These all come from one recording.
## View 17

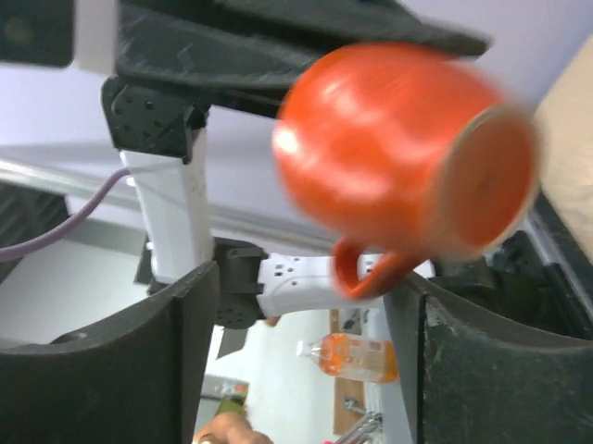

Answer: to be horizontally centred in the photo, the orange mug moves left.
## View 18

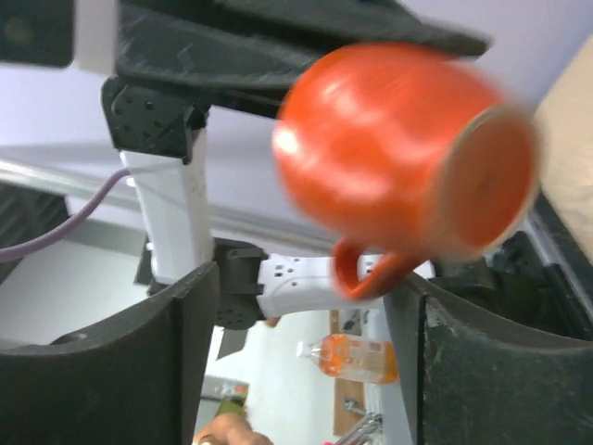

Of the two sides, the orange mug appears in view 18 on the right.
